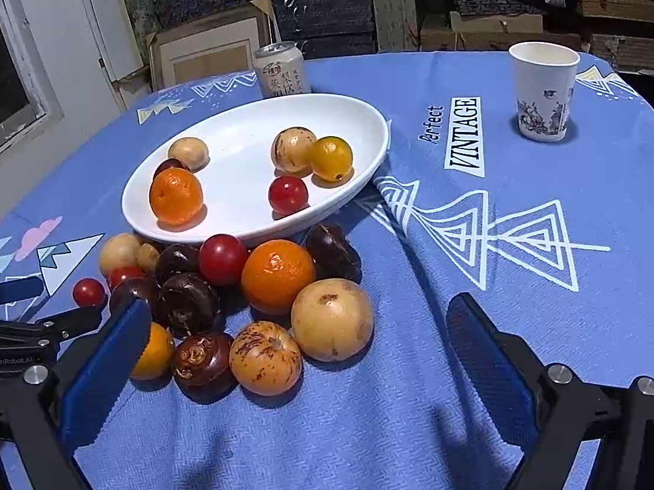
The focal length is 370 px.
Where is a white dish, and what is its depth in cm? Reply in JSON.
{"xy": [356, 158], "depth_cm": 32.2}
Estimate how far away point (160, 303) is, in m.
0.21
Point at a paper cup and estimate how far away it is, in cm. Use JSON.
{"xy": [543, 99], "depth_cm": 26.9}
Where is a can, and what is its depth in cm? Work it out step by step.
Pixel: (278, 67)
Edges: (257, 75), (304, 65)
Span in the image = sqrt((304 - 257)**2 + (75 - 65)**2) = 48 px
Physical span ~ 6.0 cm
Distance = focal length * physical span / span in the image = 370 * 6.0 / 48 = 46.2 cm
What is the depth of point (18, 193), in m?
1.10
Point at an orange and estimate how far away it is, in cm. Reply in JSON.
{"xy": [176, 196], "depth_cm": 28.3}
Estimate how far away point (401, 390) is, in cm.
15.8
